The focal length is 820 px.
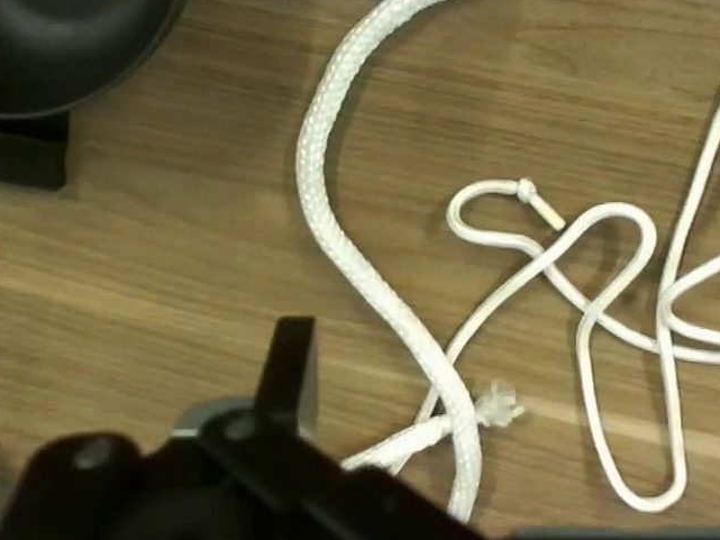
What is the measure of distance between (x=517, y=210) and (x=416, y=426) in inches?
5.16

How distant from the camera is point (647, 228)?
15.12 inches

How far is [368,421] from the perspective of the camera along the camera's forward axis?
0.462m

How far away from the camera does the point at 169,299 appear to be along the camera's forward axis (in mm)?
454

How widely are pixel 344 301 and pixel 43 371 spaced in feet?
0.590

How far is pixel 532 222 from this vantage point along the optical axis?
1.363 feet

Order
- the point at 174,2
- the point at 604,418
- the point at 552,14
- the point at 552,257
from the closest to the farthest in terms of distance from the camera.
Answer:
the point at 174,2 < the point at 552,14 < the point at 552,257 < the point at 604,418

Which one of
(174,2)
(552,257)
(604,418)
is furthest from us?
(604,418)

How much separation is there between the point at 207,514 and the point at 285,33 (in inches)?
12.69

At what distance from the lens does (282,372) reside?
0.133m

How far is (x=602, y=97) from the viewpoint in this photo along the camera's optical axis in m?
0.390

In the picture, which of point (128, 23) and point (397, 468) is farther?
point (397, 468)

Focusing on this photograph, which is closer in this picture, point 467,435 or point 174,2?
point 174,2

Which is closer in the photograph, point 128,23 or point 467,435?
point 128,23

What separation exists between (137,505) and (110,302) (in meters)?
0.369

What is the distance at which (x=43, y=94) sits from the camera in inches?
14.68

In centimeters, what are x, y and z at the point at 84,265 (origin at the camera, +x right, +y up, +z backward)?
(-15.0, 0.3, -45.4)

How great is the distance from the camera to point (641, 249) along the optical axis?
394mm

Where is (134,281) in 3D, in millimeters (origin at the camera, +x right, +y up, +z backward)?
(-123, -6, -453)

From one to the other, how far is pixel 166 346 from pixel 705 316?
289 mm

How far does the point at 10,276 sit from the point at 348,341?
0.190 metres

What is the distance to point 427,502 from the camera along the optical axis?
0.094 m

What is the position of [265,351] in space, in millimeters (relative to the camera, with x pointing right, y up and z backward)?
(-52, -45, -457)
